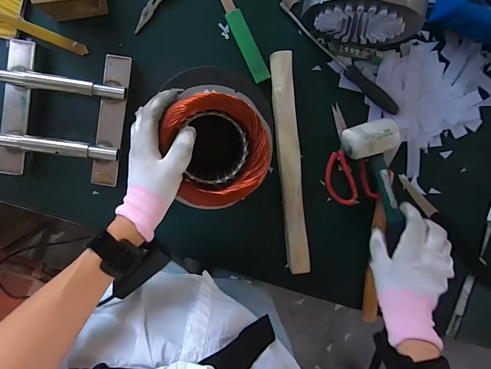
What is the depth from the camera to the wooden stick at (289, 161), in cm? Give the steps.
Opposite edges: (279, 50), (299, 273)
Real size across the line of sight ≈ 34.7 cm
Size in the image = √((299 - 279)² + (273 - 50)²) = 224 px
Focal length ≈ 310 px
Distance = focal length × real size / size in the image = 310 × 34.7 / 224 = 48.0 cm
